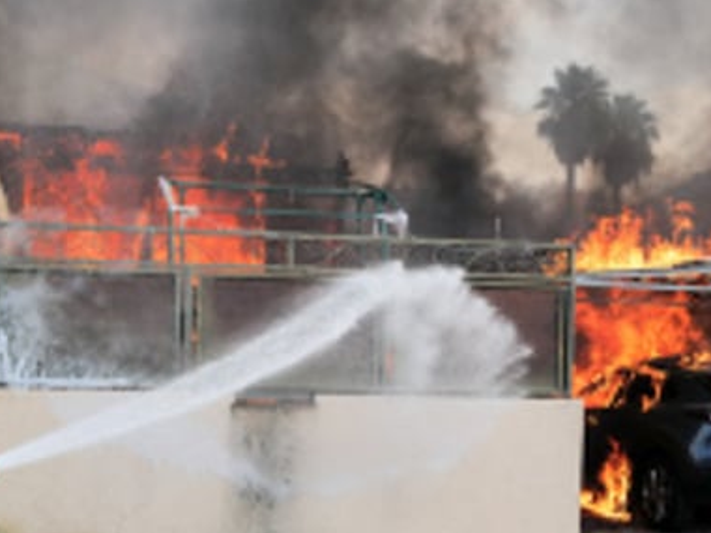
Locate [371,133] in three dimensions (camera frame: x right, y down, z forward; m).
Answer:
(0.24, -2.06, 18.20)

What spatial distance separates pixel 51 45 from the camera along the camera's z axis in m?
15.8

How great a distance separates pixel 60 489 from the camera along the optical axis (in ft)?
28.0

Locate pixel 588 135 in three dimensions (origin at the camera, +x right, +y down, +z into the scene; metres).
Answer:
(5.73, -3.20, 28.99)

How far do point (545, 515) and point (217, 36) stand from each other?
977 cm

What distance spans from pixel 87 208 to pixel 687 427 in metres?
8.30

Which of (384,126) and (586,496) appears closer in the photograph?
(586,496)

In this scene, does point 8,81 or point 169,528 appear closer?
point 169,528

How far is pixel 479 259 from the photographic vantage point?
9568 mm

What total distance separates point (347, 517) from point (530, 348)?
209 cm

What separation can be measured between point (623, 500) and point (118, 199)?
755 cm

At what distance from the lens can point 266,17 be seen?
17.0 m

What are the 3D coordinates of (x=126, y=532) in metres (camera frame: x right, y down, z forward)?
(-1.75, 2.03, 8.63)

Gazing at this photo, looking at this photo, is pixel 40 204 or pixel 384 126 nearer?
pixel 40 204

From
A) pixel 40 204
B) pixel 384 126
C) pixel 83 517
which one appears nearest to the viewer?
pixel 83 517

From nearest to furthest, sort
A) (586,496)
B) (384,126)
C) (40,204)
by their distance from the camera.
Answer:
(586,496) → (40,204) → (384,126)

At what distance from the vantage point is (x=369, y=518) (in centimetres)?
901

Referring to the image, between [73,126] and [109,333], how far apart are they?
6.70 meters

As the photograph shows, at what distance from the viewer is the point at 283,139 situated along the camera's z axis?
16456 mm

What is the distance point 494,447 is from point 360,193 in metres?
3.06

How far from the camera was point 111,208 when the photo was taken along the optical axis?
1510 cm

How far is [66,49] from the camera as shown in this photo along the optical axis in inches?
623

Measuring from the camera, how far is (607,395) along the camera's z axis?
12281mm
